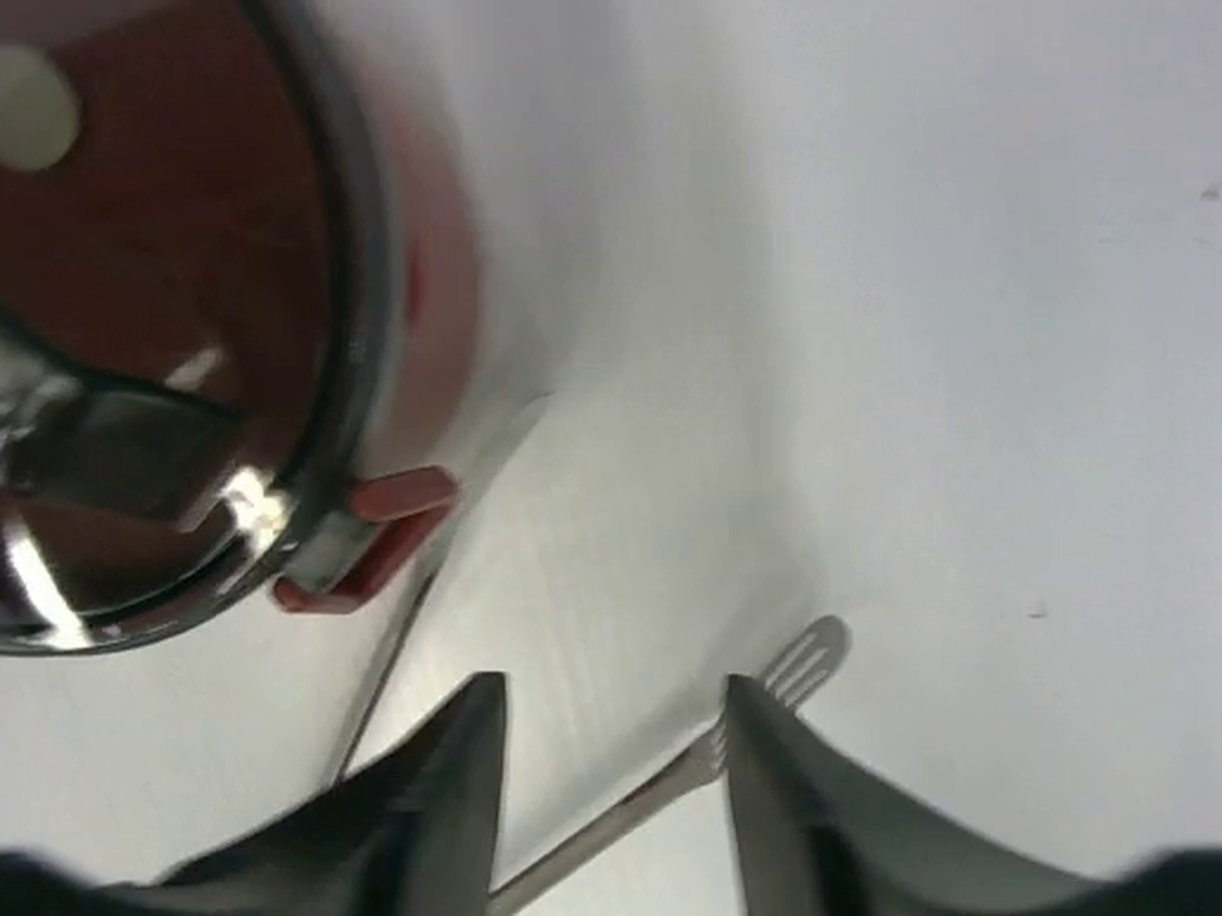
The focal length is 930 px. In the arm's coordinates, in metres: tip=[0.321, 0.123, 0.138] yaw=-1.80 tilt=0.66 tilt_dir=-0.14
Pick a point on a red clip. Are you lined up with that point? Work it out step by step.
Red clip: pixel (416, 490)
Where the gripper would land if it went straight down: (650, 548)
Offset right in the image ≈ -0.041 m
Offset up in the image ≈ 0.030 m
Image right, in the arm's axes = (cos(yaw), sin(yaw)) = (cos(-1.80), sin(-1.80)) = (-0.227, -0.974)
Image up, in the arm's axes = (-sin(yaw), cos(yaw)) = (0.974, -0.227)
Move = offset right * image right + offset up * image up = -0.041 * (-0.227, -0.974) + 0.030 * (0.974, -0.227) = (0.039, 0.033) m
Target = tip + move = (0.321, 0.123) + (0.039, 0.033) = (0.360, 0.156) m
Distance to move = sqrt(0.039^2 + 0.033^2) = 0.051 m
Lined up (within 0.02 m)? 0.051 >= 0.02, so no
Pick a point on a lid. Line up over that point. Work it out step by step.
Lid: pixel (169, 288)
Where the gripper would land if it went straight down: (650, 548)
Offset right in the image ≈ -0.077 m
Offset up in the image ≈ 0.067 m
Image right, in the arm's axes = (cos(yaw), sin(yaw)) = (cos(-1.80), sin(-1.80)) = (-0.227, -0.974)
Image up, in the arm's axes = (-sin(yaw), cos(yaw)) = (0.974, -0.227)
Move = offset right * image right + offset up * image up = -0.077 * (-0.227, -0.974) + 0.067 * (0.974, -0.227) = (0.083, 0.060) m
Target = tip + move = (0.321, 0.123) + (0.083, 0.060) = (0.404, 0.183) m
Distance to move = sqrt(0.083^2 + 0.060^2) = 0.102 m
Lined up before moving (within 0.02 m)? 0.102 >= 0.02, so no
